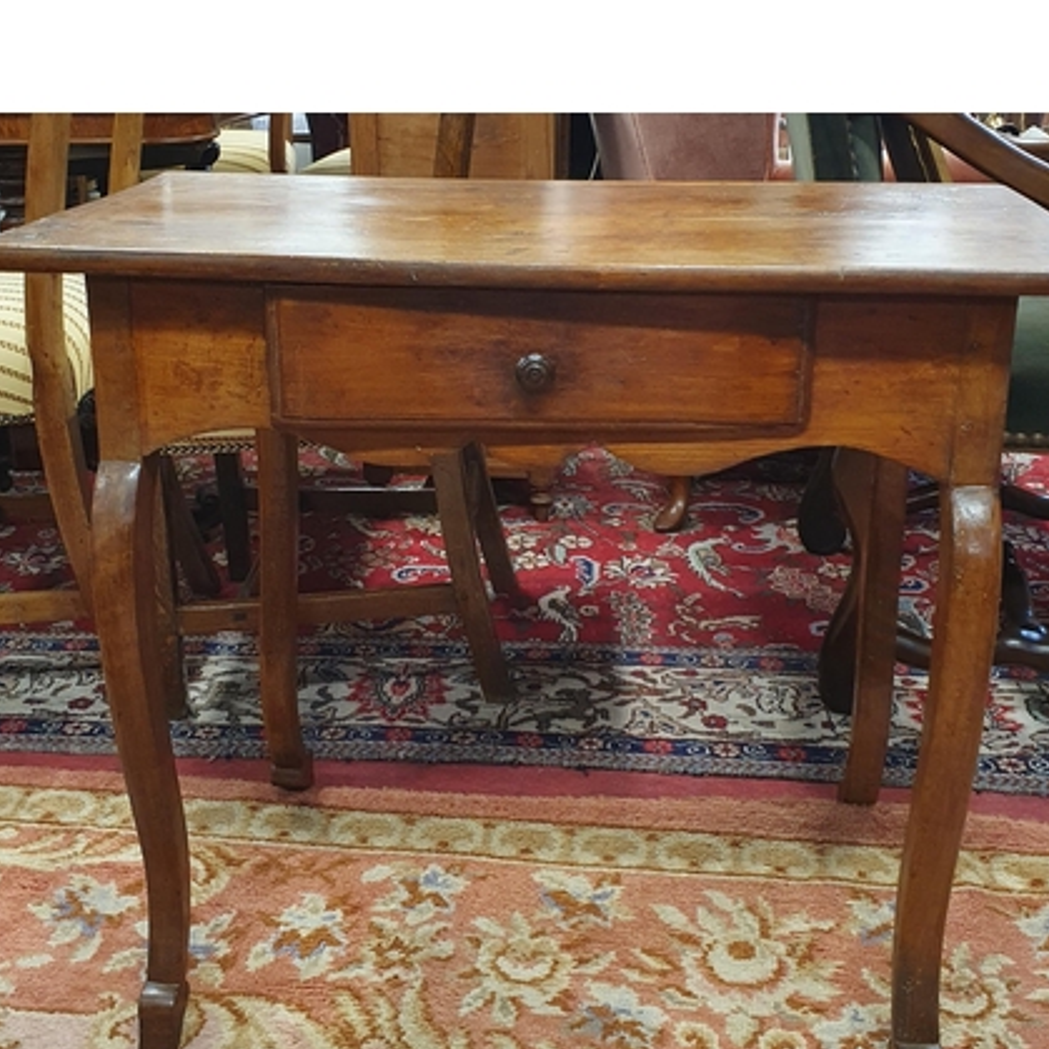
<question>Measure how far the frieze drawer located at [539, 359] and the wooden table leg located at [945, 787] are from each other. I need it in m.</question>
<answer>0.44 meters.</answer>
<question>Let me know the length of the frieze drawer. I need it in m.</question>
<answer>0.37 meters.</answer>
